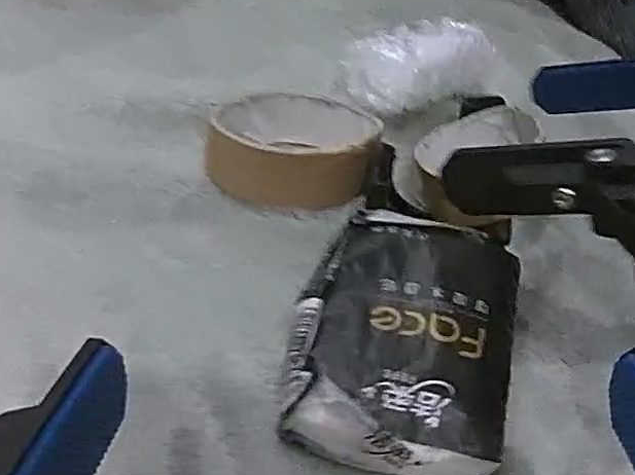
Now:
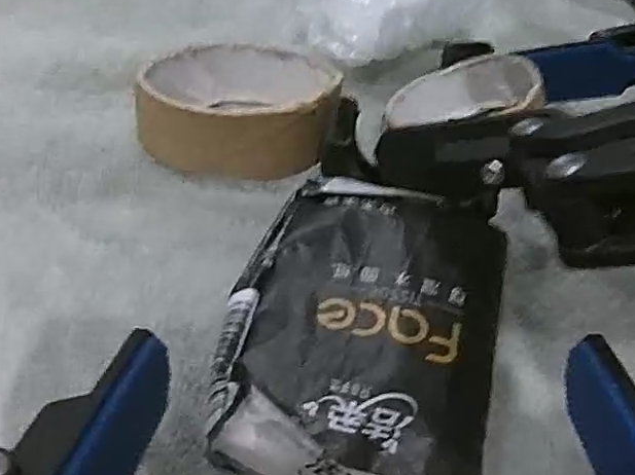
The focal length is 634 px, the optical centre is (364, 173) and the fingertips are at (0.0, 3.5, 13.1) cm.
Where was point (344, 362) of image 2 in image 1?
[395, 356]
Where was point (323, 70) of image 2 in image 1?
[366, 118]
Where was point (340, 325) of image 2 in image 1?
[389, 327]
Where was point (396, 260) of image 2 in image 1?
[432, 277]
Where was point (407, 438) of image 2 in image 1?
[445, 415]
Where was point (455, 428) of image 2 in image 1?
[483, 408]
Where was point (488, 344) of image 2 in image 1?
[507, 344]
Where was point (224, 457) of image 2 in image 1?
[294, 433]
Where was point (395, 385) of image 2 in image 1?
[435, 373]
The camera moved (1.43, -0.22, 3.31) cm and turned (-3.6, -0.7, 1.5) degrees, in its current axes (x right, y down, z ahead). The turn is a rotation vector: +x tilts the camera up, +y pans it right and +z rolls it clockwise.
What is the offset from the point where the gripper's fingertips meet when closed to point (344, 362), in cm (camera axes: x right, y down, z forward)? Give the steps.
In image 1: (395, 356)
Lens distortion: small
Corrected for the turn = (395, 356) rotated by (3.6, 0.7, -1.5) degrees = (406, 313)
Parallax in x = 406 - 344 = 62 px
Pixels from centre = 406 - 364 = 42 px
Depth = (focal length × move right - pixels from centre × move ahead) / parallax = (634 × 1.43 - 42 × 3.31) / 62 = (906.62 - 139.02) / 62 = 767.6 / 62 = 12.4 cm
Right of the camera = (x - centre x) × depth / focal length = (344 - 364) × 12.4 / 634 = -0.4 cm
Down from the camera = (y - centre y) × depth / focal length = (362 - 173) × 12.4 / 634 = 3.7 cm
From the fingertips = (right, down, depth) - fingertips = (-0.4, 3.7, 12.4) - (0.0, 3.5, 13.1) = (-0.4, 0.2, -0.7) cm
Between the fingers? yes
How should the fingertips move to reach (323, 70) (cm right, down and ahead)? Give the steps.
In image 1: (366, 118)
Lens distortion: small
Corrected for the turn = (366, 118) rotated by (3.6, 0.7, -1.5) degrees = (372, 77)
Parallax in x = 372 - 323 = 49 px
Pixels from centre = 372 - 364 = 8 px
Depth = (focal length × move right - pixels from centre × move ahead) / parallax = (634 × 1.43 - 8 × 3.31) / 49 = (906.62 - 26.48) / 49 = 880.14 / 49 = 18.0 cm
Right of the camera = (x - centre x) × depth / focal length = (323 - 364) × 18.0 / 634 = -1.2 cm
Down from the camera = (y - centre y) × depth / focal length = (70 - 173) × 18.0 / 634 = -2.9 cm
From the fingertips = (right, down, depth) - fingertips = (-1.2, -2.9, 18.0) - (0.0, 3.5, 13.1) = (-1.2, -6.4, 4.9) cm
Between the fingers? no
